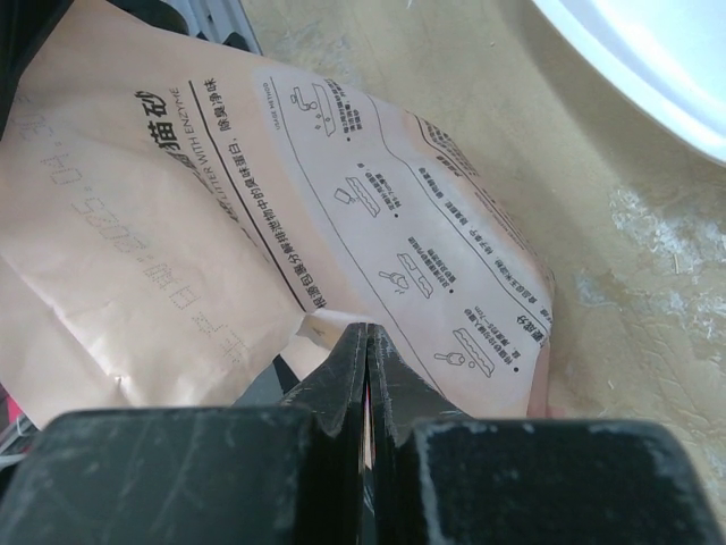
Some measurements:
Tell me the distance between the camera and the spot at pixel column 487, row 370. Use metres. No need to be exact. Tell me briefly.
About 0.19 m.
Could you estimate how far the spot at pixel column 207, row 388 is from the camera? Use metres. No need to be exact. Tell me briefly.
0.13 m from the camera.
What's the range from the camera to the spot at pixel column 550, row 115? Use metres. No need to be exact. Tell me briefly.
About 0.28 m.
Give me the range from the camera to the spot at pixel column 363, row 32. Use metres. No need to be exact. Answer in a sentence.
I'd estimate 0.37 m.
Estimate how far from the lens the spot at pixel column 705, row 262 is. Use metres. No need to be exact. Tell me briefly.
Depth: 0.23 m.
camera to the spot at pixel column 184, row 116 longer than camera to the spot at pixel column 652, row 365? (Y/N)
N
